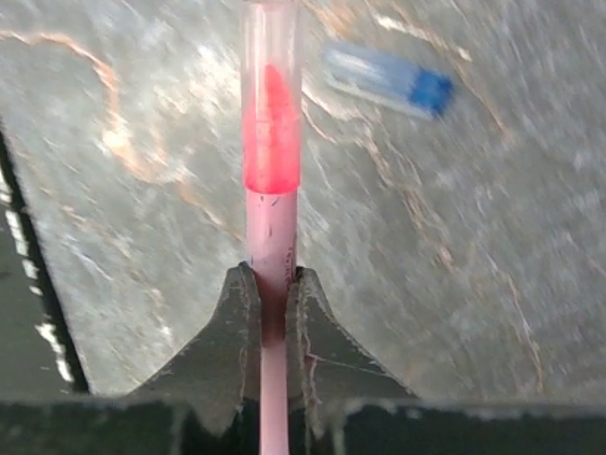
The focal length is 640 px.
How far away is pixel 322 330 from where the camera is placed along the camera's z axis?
10.3cm

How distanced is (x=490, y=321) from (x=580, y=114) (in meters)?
0.072

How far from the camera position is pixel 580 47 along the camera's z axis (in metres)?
0.200

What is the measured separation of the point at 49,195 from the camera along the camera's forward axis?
23.9 centimetres

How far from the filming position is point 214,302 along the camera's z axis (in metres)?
0.230

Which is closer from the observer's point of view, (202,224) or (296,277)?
(296,277)

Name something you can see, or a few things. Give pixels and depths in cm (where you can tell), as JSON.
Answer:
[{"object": "pink pen", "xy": [271, 149], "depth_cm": 13.0}, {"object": "clear-blue cap", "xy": [389, 78]}]

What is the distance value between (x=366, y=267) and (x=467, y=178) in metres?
0.044

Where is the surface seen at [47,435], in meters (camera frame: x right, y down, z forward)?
(-0.013, 0.011, 0.033)

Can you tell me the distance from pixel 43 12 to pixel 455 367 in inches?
7.76

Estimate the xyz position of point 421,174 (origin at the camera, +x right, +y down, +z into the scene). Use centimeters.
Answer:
(3.9, -1.8, 21.2)

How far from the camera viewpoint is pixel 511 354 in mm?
211

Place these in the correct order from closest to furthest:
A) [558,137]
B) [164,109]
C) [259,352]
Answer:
[259,352] < [558,137] < [164,109]

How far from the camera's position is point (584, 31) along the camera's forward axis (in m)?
0.200

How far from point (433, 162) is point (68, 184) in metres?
0.135

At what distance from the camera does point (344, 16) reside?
0.214 meters

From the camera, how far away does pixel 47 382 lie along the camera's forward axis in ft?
0.803

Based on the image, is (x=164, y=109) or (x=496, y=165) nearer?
(x=496, y=165)
